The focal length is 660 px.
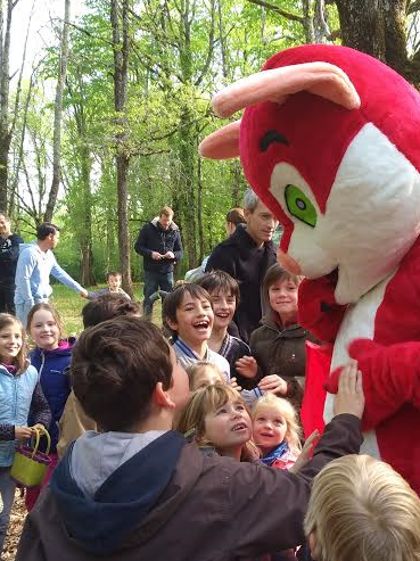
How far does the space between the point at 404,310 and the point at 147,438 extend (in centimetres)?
86

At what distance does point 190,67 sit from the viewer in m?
23.6

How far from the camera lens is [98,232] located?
3639 cm

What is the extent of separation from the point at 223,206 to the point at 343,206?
82.3 feet

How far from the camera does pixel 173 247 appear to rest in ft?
41.0

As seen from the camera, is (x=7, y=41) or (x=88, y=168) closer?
(x=7, y=41)

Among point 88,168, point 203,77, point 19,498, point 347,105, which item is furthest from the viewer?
point 88,168

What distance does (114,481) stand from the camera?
4.91ft

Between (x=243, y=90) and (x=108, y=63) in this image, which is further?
(x=108, y=63)

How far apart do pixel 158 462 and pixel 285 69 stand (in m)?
1.06

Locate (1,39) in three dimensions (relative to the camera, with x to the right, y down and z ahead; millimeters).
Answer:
(-6771, -7814, 23474)

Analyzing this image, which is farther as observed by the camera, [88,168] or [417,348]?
[88,168]

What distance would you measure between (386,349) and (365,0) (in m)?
3.32

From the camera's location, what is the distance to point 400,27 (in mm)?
4503

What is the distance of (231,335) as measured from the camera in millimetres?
4586

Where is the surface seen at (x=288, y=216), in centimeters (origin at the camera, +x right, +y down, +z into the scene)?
(25, -20, 212)

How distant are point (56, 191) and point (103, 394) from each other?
818 inches

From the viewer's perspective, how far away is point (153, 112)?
14532mm

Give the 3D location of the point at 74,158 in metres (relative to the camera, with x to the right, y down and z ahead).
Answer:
(-5.60, -4.99, 28.94)

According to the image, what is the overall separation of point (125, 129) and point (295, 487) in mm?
14038

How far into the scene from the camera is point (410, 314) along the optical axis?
6.24 ft

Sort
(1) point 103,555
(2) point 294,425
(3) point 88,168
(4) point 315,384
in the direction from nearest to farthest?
(1) point 103,555 < (4) point 315,384 < (2) point 294,425 < (3) point 88,168

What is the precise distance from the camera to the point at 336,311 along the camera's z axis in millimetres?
2185
